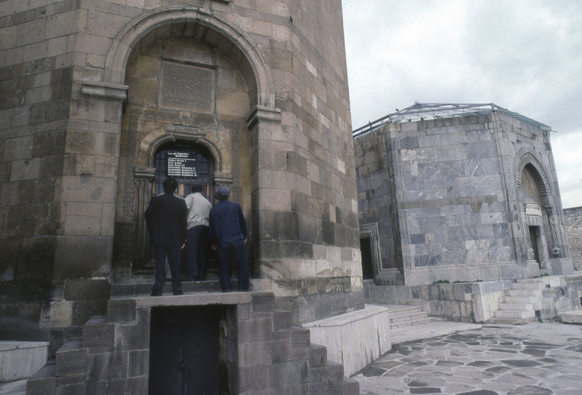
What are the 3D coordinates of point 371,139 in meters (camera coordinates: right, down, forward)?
(3.33, -2.39, 15.93)

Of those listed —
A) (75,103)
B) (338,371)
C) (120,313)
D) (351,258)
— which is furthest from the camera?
(351,258)

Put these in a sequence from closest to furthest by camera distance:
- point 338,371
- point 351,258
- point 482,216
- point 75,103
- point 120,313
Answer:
point 120,313, point 338,371, point 75,103, point 351,258, point 482,216

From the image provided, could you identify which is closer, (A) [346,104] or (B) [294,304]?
(B) [294,304]

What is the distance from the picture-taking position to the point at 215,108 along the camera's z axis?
717 cm

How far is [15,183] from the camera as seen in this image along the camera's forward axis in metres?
5.74

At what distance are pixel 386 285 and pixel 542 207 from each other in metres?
7.99

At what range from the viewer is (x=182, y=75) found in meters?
7.07

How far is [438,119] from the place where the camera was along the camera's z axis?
49.0ft

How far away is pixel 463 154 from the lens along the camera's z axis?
14591mm

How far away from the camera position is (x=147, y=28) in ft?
21.1

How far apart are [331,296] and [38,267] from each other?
4.85 meters

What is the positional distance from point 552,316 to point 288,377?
10.1 meters

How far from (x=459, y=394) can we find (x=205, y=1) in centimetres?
746

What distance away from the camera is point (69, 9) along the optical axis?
6.16 meters

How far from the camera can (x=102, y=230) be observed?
5.48 meters

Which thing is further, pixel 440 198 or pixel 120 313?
pixel 440 198

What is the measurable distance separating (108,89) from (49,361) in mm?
3860

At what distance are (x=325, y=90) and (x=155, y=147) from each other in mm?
4165

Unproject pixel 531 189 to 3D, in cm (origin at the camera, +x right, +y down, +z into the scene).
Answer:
(1017, -36, 1637)

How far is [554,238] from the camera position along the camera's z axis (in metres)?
16.2

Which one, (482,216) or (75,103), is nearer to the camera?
(75,103)

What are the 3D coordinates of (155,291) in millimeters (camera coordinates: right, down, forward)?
(-1639, 1131, 4656)
